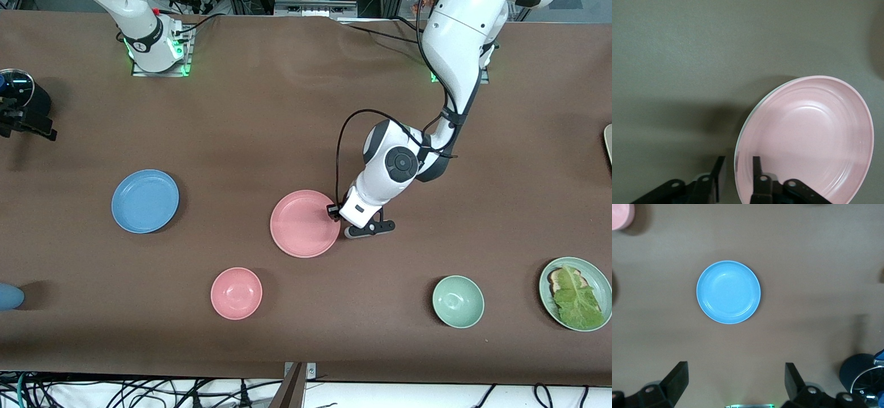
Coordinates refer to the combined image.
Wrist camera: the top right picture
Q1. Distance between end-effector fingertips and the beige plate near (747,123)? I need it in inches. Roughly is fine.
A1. roughly 2 in

